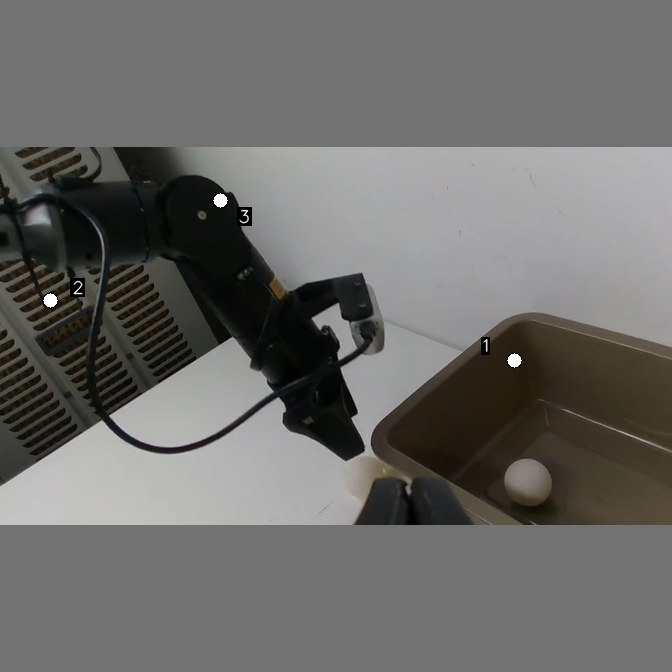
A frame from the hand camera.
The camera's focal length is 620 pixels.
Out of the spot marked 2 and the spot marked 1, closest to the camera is the spot marked 1.
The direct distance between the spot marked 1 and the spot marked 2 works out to 90.6cm.
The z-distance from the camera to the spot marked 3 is 44.7cm.
